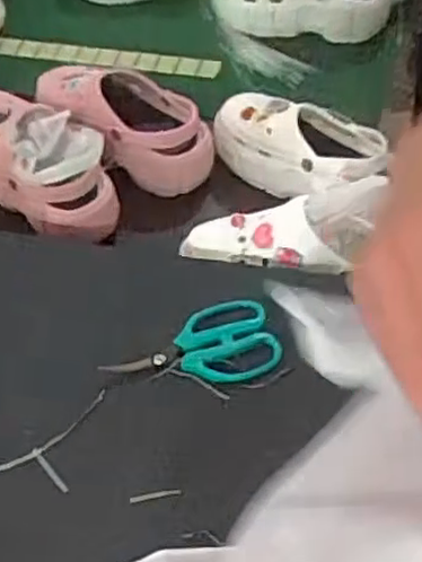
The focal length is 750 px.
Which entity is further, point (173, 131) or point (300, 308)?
point (173, 131)

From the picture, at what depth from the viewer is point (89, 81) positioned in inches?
38.22

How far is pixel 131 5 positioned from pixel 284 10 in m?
0.284

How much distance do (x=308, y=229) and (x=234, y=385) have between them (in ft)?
0.651

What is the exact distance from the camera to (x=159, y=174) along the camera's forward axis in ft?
2.983

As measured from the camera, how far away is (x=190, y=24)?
128.9cm

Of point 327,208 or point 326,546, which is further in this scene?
point 327,208

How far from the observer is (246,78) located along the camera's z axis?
1098mm

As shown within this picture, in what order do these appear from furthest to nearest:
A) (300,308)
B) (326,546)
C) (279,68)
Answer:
(279,68) → (300,308) → (326,546)

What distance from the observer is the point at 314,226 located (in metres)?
0.757

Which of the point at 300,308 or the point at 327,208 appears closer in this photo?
the point at 300,308

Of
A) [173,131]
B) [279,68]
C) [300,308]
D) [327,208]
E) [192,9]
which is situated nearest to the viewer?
[300,308]

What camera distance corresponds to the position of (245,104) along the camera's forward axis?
0.938 metres

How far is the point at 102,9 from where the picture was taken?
1.259 meters

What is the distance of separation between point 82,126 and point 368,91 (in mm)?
439

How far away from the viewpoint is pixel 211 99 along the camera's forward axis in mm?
1120

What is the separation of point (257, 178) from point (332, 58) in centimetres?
27.8

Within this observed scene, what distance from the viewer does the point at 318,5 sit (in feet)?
3.587

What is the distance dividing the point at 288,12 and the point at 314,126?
0.299 meters

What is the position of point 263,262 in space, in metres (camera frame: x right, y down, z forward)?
(0.054, -0.018, 0.779)

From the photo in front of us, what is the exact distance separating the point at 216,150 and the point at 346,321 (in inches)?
22.64

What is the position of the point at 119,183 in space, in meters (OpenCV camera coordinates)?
(-0.109, -0.113, 0.902)

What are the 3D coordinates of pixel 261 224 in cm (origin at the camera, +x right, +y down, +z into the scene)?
(5.2, -5.7, 78.6)
